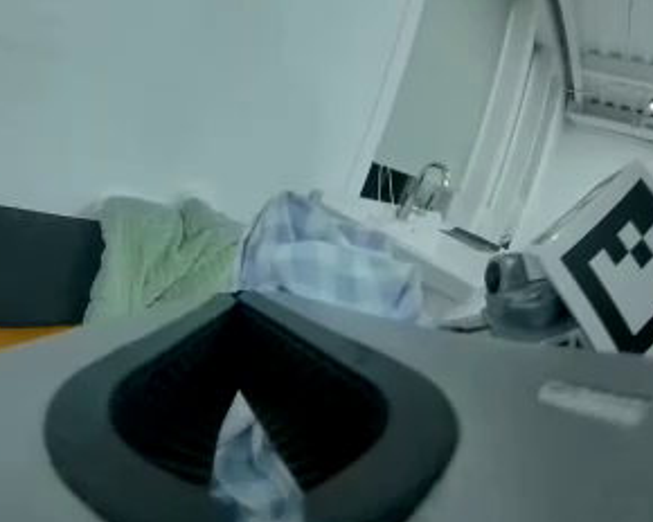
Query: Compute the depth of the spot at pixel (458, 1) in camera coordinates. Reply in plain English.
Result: The depth of the spot at pixel (458, 1) is 146.4 cm.
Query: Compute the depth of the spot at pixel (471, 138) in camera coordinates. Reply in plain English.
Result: The depth of the spot at pixel (471, 138) is 229.0 cm.
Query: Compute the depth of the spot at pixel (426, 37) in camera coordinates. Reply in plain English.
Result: The depth of the spot at pixel (426, 37) is 136.6 cm.
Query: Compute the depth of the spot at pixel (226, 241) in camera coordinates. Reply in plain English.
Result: The depth of the spot at pixel (226, 241) is 68.7 cm.
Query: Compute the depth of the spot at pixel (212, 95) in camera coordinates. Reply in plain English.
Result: The depth of the spot at pixel (212, 95) is 61.7 cm.
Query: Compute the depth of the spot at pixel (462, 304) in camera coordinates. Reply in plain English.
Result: The depth of the spot at pixel (462, 304) is 78.2 cm.
